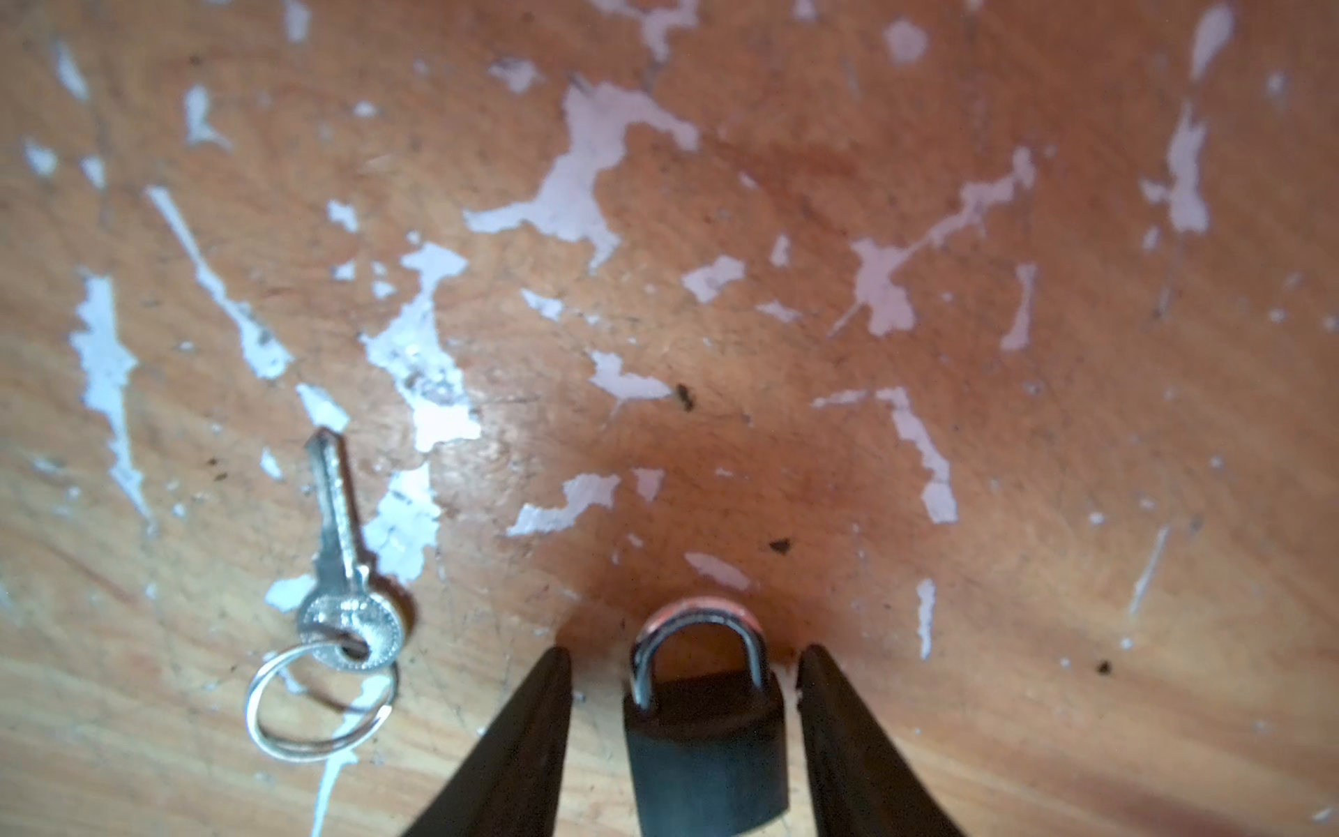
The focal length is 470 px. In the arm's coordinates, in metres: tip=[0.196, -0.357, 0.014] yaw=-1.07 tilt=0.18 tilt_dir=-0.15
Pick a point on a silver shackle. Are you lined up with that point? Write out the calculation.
Silver shackle: at (699, 608)
Where the gripper would land: (676, 673)
Error right in the image ≈ 0.005 m
Error up in the image ≈ 0.012 m
Image right, in the arm's axes = (cos(yaw), sin(yaw)) = (cos(-1.07), sin(-1.07)) = (0.480, -0.877)
Image up, in the arm's axes = (-sin(yaw), cos(yaw)) = (0.877, 0.480)
Move = error right × image right + error up × image up = 0.005 × (0.480, -0.877) + 0.012 × (0.877, 0.480) = (0.013, 0.001) m
New position = tip + move = (0.196, -0.357) + (0.013, 0.001) = (0.209, -0.356) m
Distance to move = √(0.013² + 0.001²) = 0.013 m
Lined up (within 0.02 m)? 0.013 < 0.02, so yes
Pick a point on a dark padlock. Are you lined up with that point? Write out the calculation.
Dark padlock: at (704, 727)
Where the gripper would land: (676, 673)
Error right in the image ≈ 0.004 m
Error up in the image ≈ -0.005 m
Image right, in the arm's axes = (cos(yaw), sin(yaw)) = (cos(-1.07), sin(-1.07)) = (0.480, -0.877)
Image up, in the arm's axes = (-sin(yaw), cos(yaw)) = (0.877, 0.480)
Move = error right × image right + error up × image up = 0.004 × (0.480, -0.877) + (-0.005) × (0.877, 0.480) = (-0.002, -0.006) m
New position = tip + move = (0.196, -0.357) + (-0.002, -0.006) = (0.194, -0.363) m
Distance to move = √((-0.002)² + (-0.006)²) = 0.006 m
Lined up (within 0.02 m)? 0.006 < 0.02, so yes
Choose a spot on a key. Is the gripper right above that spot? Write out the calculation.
Key: at (346, 612)
Where the gripper would land: (676, 673)
Error right in the image ≈ -0.061 m
Error up in the image ≈ 0.016 m
Image right, in the arm's axes = (cos(yaw), sin(yaw)) = (cos(-1.07), sin(-1.07)) = (0.480, -0.877)
Image up, in the arm's axes = (-sin(yaw), cos(yaw)) = (0.877, 0.480)
Move = error right × image right + error up × image up = -0.061 × (0.480, -0.877) + 0.016 × (0.877, 0.480) = (-0.015, 0.061) m
New position = tip + move = (0.196, -0.357) + (-0.015, 0.061) = (0.181, -0.296) m
Distance to move = √((-0.015)² + 0.061²) = 0.063 m
Lined up (within 0.02 m)? 0.063 ≥ 0.02, so no
